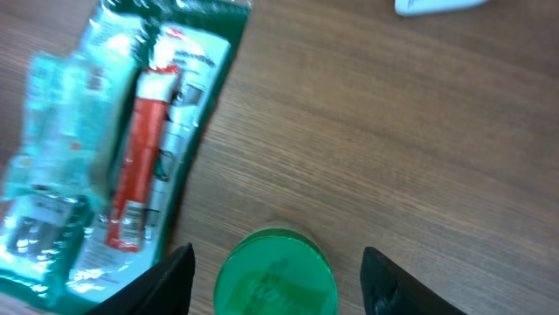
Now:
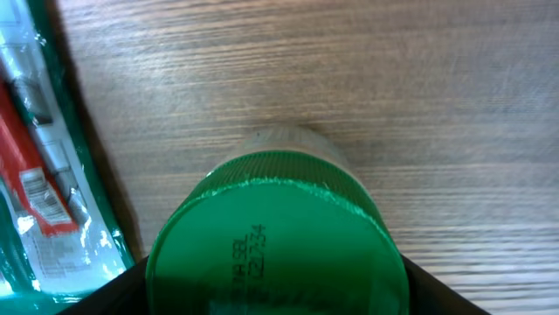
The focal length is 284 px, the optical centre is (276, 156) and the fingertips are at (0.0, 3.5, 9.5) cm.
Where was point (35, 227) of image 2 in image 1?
[101, 237]
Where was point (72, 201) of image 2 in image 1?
[144, 232]
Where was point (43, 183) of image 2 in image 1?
[138, 213]
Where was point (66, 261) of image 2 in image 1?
[105, 270]
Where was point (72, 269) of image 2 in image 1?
[103, 279]
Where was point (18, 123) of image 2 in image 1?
[150, 174]
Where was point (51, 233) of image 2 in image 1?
[113, 246]
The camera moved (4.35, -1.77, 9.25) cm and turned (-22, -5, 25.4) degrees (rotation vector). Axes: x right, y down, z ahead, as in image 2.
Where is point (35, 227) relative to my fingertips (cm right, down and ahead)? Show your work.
Match in image 1: (101, 237)
Lens distortion: small
Without the rotation = (101, 237) rotated by (22, 5, -25.4) degrees = (167, 182)
Disparity in x = 167 - 35 = 132 px
Pixels from centre = 167 - 276 = -109 px
Depth = (focal length * move right - pixels from centre * move ahead) / disparity = (284 * 4.35 - (-109) * 9.25) / 132 = (1235.4 - (-1008.25)) / 132 = 2243.65 / 132 = 17.0 cm
Right of the camera: about -14.6 cm
Down from the camera: about 4.3 cm
From the fingertips = (right, down, depth) - fingertips = (-14.6, 4.3, 17.0) - (0.0, 3.5, 9.5) = (-14.6, 0.8, 7.5) cm
Would closing now pinch that exact spot? no
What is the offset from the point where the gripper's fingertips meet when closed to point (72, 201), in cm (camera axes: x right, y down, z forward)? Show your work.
Match in image 1: (144, 232)
Lens distortion: small
Without the rotation = (144, 232) rotated by (22, 5, -25.4) degrees = (197, 164)
Disparity in x = 197 - 72 = 125 px
Pixels from centre = 197 - 276 = -79 px
Depth = (focal length * move right - pixels from centre * move ahead) / disparity = (284 * 4.35 - (-79) * 9.25) / 125 = (1235.4 - (-730.75)) / 125 = 1966.15 / 125 = 15.7 cm
Right of the camera = (x - centre x) * depth / focal length = (72 - 276) * 15.7 / 284 = -11.3 cm
Down from the camera = (y - centre y) * depth / focal length = (201 - 156) * 15.7 / 284 = 2.5 cm
From the fingertips = (right, down, depth) - fingertips = (-11.3, 2.5, 15.7) - (0.0, 3.5, 9.5) = (-11.3, -1.0, 6.2) cm
Would closing now pinch that exact spot? no
